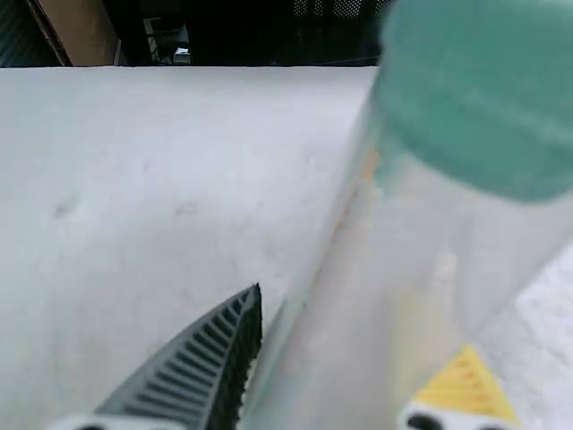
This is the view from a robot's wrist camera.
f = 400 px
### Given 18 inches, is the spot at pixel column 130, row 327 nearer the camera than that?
yes

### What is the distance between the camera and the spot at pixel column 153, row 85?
17.5 inches

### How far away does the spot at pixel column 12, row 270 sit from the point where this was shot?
11.2 inches

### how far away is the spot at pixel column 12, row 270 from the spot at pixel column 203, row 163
6.6 inches

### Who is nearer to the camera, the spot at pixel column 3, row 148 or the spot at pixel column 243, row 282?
the spot at pixel column 243, row 282

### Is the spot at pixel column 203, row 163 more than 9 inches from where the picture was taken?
yes

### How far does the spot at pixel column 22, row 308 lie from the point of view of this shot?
10.5 inches

